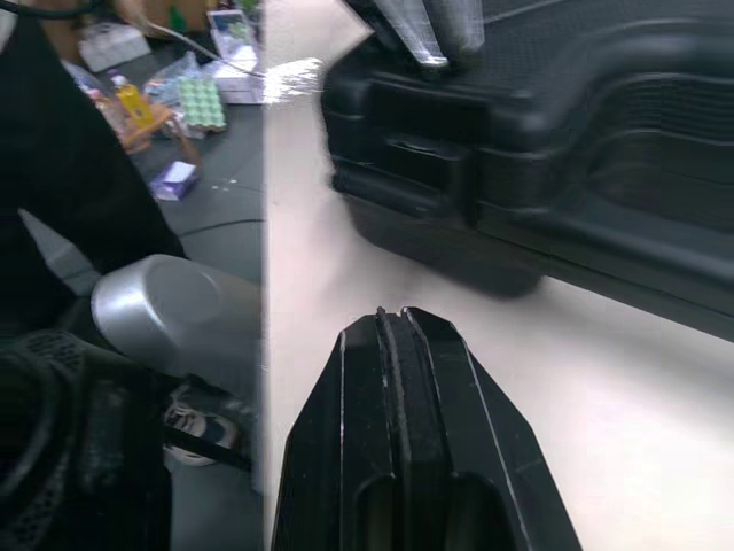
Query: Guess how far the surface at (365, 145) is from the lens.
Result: 12.0 centimeters
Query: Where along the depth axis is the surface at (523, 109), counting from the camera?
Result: 9.1 centimeters
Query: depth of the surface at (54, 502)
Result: 18.0 centimeters
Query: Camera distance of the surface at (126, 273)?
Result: 30.2 centimeters
